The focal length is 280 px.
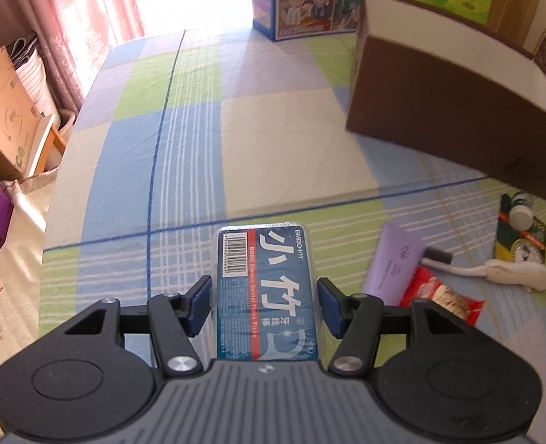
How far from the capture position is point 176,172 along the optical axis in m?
0.27

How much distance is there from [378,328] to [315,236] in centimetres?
16.2

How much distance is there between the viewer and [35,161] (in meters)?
0.75

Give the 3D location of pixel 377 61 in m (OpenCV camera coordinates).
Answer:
(0.096, -0.145, 0.214)

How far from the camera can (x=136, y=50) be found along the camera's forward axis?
16.40 inches

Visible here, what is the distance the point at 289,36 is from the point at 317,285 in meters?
0.45

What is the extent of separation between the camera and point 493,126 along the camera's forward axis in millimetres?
220

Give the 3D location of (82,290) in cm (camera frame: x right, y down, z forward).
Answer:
(-16.9, 6.3, 20.6)

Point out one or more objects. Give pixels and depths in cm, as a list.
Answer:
- red packet [442,296]: 18.4 cm
- toothbrush [500,270]: 20.1 cm

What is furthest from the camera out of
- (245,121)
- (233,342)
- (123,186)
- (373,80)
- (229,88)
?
(229,88)

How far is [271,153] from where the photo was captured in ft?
0.93

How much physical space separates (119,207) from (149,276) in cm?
8.2

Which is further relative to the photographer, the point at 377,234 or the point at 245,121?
the point at 245,121

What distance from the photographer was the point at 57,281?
20.8 cm

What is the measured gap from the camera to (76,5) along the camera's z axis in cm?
76.5

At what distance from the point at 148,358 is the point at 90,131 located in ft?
0.96

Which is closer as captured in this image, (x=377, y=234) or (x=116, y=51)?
(x=377, y=234)

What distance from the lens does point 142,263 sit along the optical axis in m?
0.22
